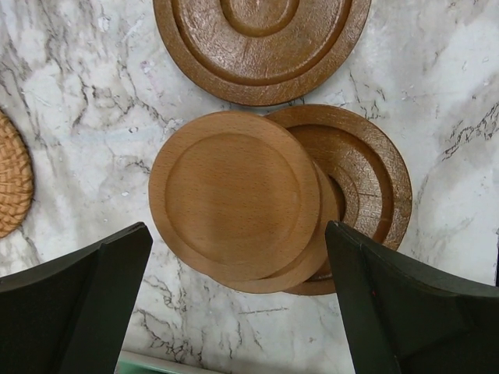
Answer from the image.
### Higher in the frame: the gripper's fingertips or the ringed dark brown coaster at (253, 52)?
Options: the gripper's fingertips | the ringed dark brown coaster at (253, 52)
the ringed dark brown coaster at (253, 52)

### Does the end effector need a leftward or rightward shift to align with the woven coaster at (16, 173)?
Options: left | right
left

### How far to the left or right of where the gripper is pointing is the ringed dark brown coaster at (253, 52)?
0.9 centimeters right

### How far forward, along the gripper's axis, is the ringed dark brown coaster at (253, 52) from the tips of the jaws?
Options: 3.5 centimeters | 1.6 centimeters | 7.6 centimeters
7.6 centimeters

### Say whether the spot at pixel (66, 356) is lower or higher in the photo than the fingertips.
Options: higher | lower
lower

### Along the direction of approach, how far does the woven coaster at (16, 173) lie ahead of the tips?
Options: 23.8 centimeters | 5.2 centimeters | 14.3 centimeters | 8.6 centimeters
5.2 centimeters

